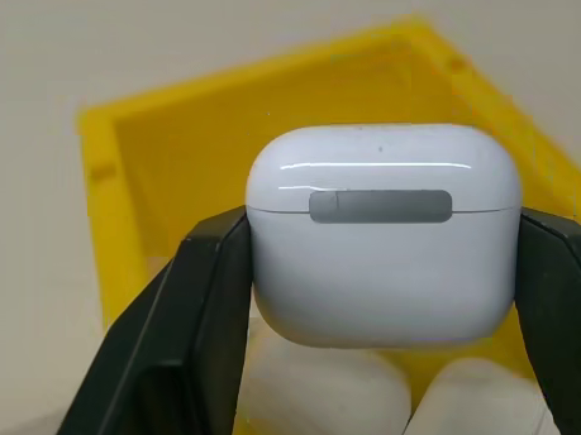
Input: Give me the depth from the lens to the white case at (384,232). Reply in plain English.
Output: The range from the camera to the white case at (384,232) is 8.4cm.
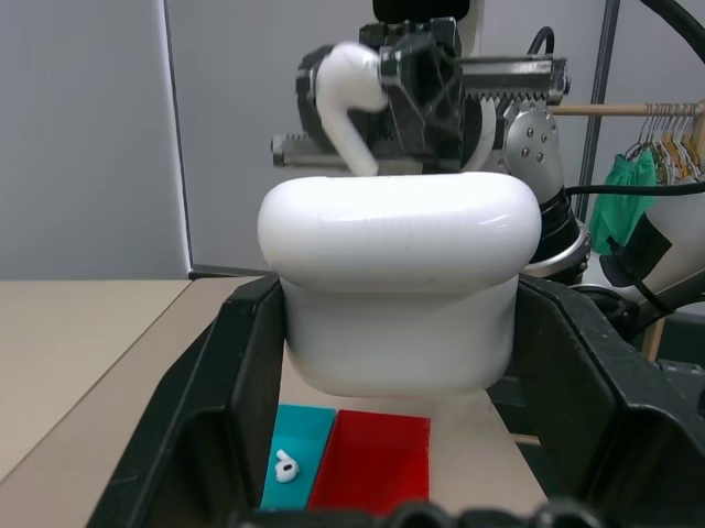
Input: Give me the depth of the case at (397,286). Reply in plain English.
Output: The range from the camera to the case at (397,286) is 8.0cm.
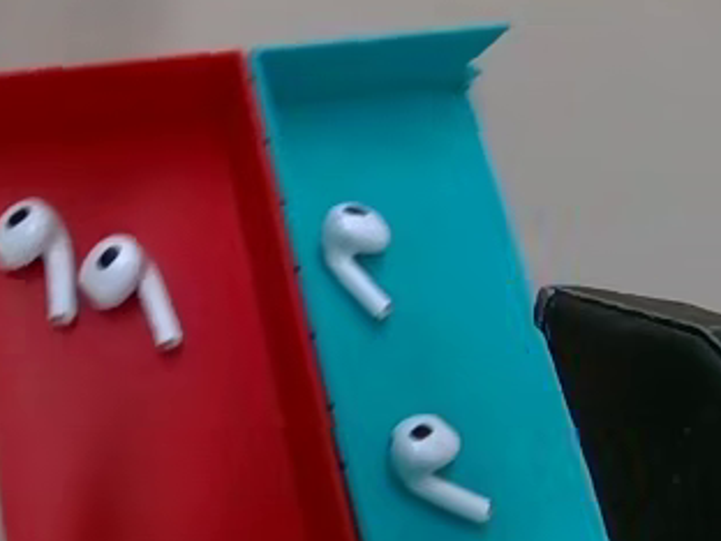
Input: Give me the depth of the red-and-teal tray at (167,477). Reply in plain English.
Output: The range from the camera to the red-and-teal tray at (167,477) is 20.7cm.
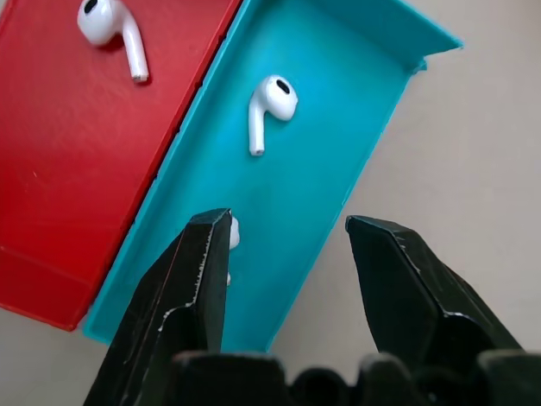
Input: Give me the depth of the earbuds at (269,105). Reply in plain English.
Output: The range from the camera to the earbuds at (269,105) is 14.1cm.
